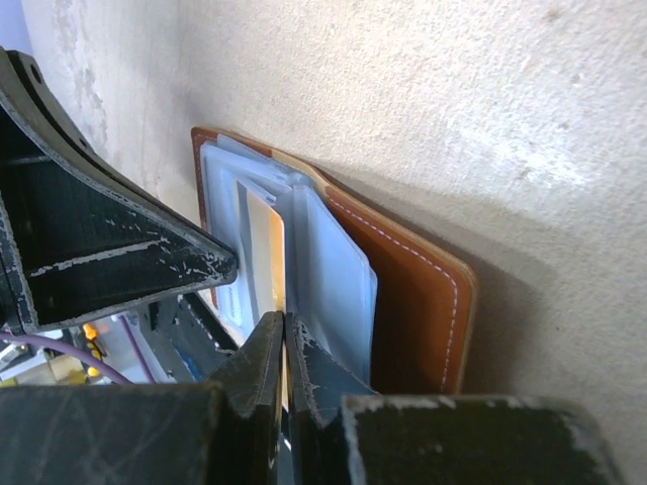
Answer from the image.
Prompt: closest to cam between pixel (299, 304) and pixel (67, 32)? Reply in plain English.
Response: When pixel (299, 304) and pixel (67, 32) are compared by distance to the camera, the closer is pixel (299, 304).

Prompt: What depth does the camera see pixel (254, 38) at? Measure in inches. Reply in plain English.
Response: The camera depth at pixel (254, 38) is 6.1 inches.

Prompt: Say how far pixel (3, 168) is from pixel (117, 276). Measure in inches. Reply in plain English.
Response: The distance from pixel (3, 168) to pixel (117, 276) is 2.2 inches.

